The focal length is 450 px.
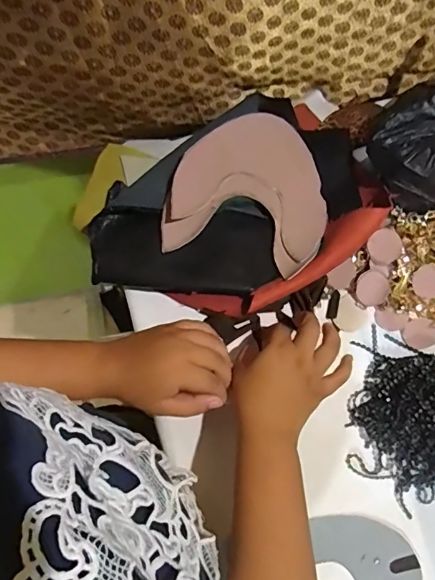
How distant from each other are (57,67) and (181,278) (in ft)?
0.775

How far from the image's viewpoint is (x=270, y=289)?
440 mm

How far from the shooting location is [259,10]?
42.0 cm

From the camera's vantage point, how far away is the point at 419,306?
0.460m

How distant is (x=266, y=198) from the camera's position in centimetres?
47.7

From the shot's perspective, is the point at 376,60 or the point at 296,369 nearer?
the point at 296,369

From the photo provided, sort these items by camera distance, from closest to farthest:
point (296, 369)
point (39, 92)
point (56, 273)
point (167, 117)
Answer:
point (296, 369) < point (39, 92) < point (167, 117) < point (56, 273)

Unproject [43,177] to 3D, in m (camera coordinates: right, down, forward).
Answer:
(-0.287, -0.185, 0.760)

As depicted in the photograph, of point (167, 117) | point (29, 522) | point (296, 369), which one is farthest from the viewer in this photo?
point (167, 117)

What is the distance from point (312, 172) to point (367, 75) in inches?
5.90

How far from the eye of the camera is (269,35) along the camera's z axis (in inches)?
17.77

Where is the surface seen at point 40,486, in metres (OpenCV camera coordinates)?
(-0.075, 0.083, 0.189)

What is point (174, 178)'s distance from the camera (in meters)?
0.454

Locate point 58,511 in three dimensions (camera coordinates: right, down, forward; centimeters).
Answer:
(-6.7, 9.3, 18.7)

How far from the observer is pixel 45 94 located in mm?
485

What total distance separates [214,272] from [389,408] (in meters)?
0.219

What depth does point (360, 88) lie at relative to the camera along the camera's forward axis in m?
0.571

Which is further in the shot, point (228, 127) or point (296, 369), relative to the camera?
point (228, 127)

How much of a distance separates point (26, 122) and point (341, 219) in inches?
15.47

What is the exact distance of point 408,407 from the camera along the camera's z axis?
423 mm

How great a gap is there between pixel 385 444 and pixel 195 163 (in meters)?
0.339

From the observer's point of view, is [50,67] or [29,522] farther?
[50,67]

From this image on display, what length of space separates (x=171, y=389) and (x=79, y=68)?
1.072ft
